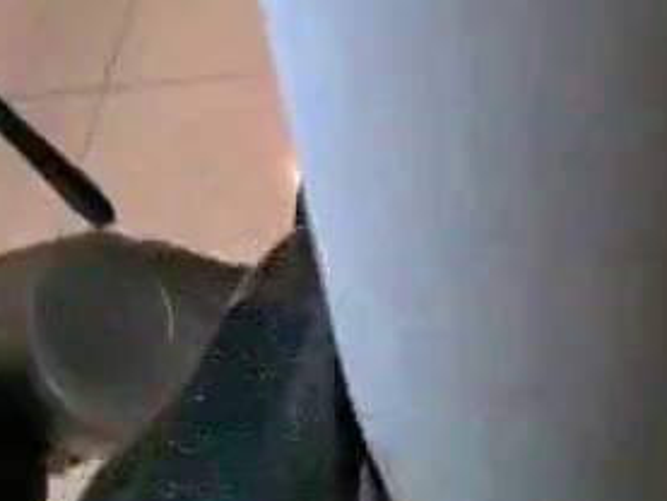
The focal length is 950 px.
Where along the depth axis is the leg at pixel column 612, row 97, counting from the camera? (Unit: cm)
4.6
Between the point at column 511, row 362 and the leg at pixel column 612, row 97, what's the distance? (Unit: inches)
0.8
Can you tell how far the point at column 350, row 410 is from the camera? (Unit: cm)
8.0
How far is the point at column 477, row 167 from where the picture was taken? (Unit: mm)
52
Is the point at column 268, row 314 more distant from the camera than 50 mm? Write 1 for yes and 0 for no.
1
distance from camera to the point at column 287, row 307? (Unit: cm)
8.5
